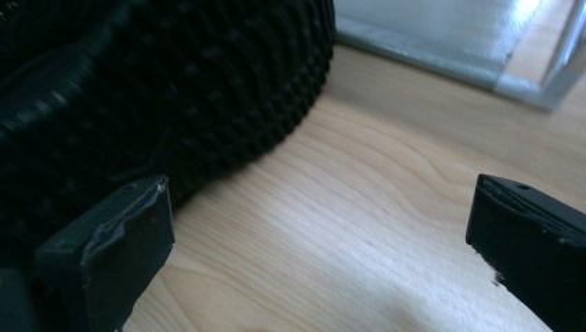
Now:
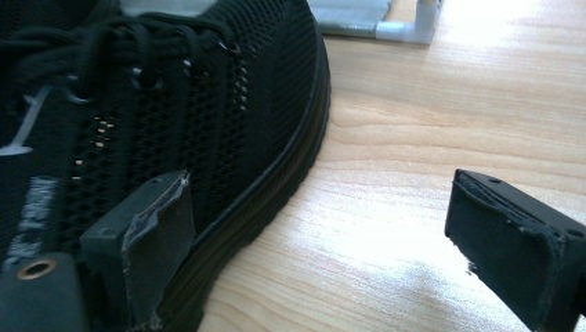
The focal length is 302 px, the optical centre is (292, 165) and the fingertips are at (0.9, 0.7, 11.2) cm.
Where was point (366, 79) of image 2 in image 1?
[469, 131]
